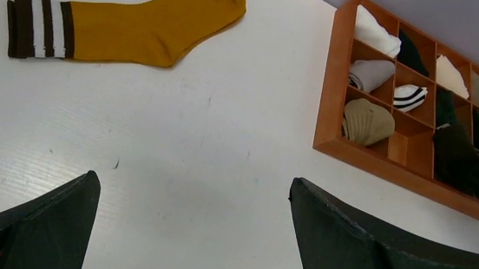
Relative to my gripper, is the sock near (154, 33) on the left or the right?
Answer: left
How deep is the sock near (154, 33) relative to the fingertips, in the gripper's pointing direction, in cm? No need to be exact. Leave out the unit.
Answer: 30
